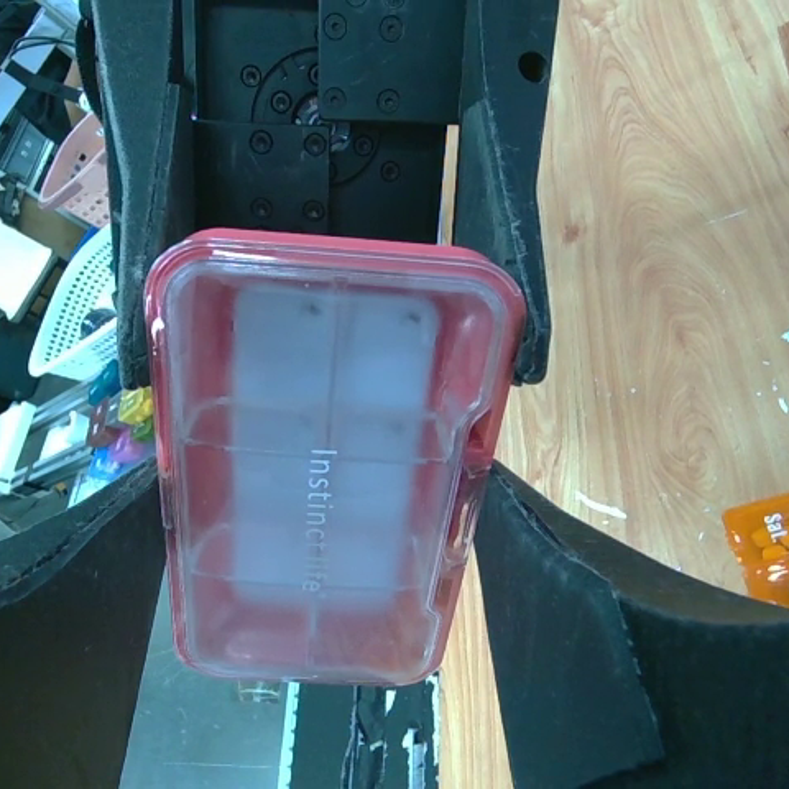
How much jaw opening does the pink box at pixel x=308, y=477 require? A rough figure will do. 6 cm
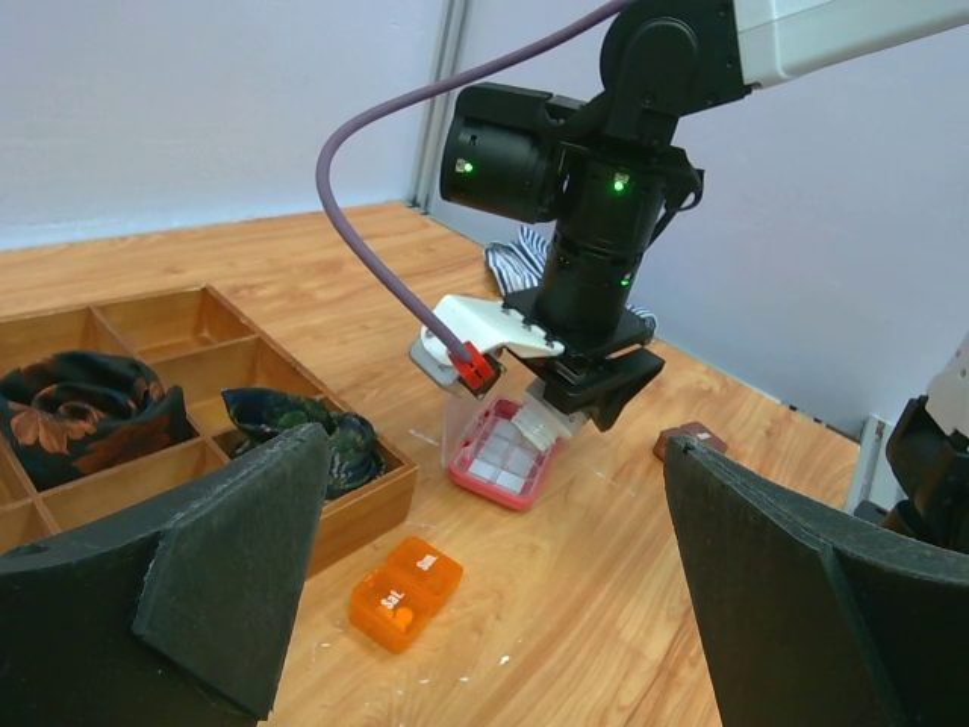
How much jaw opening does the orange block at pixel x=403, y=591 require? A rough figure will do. 4 cm
